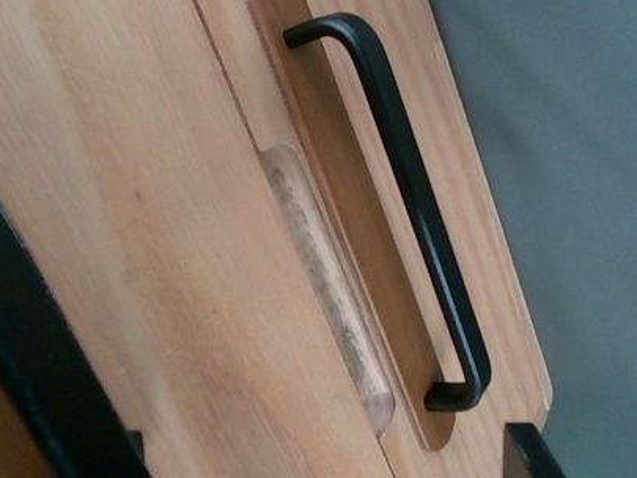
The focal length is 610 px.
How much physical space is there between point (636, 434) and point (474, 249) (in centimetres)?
16.6

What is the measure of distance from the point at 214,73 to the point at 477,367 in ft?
0.486

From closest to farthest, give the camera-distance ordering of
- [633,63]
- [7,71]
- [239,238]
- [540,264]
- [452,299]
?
[7,71], [239,238], [452,299], [633,63], [540,264]

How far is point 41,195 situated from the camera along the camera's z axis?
14.8 centimetres

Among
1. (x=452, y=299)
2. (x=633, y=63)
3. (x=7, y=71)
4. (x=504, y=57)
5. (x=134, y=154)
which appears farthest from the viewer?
(x=504, y=57)

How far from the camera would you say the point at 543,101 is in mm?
307

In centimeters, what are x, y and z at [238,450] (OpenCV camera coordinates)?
(-2.4, 6.3, 18.5)

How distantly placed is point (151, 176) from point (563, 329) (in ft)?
0.919

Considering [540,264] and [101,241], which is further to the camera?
[540,264]

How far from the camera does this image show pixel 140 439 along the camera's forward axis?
157mm

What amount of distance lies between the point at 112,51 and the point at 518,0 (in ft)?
0.691

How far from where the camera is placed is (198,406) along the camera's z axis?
175 millimetres

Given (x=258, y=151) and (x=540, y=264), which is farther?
(x=540, y=264)

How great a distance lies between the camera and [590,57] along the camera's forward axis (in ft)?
0.935

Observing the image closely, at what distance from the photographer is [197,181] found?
18.5 centimetres

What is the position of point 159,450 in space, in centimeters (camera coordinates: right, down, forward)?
(-4.2, 5.6, 16.4)

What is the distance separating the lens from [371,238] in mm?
246

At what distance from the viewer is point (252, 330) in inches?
7.68

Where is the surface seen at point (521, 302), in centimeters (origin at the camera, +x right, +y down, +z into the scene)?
(12.3, 3.9, 36.1)

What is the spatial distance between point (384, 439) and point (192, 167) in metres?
0.133

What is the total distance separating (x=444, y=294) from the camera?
22.7 cm

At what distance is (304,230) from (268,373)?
5.3cm

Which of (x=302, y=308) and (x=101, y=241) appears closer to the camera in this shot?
(x=101, y=241)
